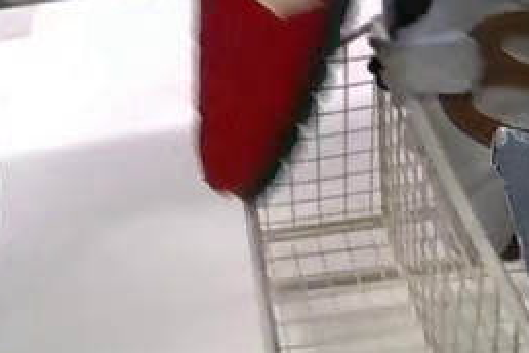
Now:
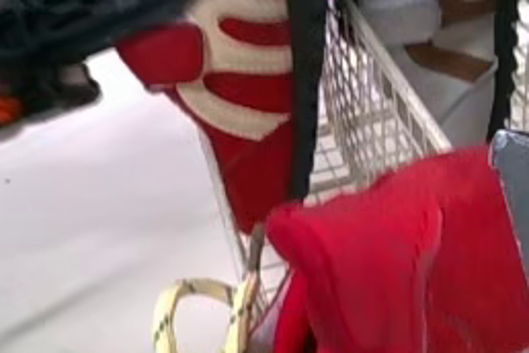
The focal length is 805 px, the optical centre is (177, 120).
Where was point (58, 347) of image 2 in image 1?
out of view
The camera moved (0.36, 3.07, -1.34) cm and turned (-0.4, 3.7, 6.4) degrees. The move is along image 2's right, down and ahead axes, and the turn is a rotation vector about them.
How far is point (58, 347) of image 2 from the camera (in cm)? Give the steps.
Match in image 1: out of view, so can't triangulate
Estimated depth ≈ 35.6 cm
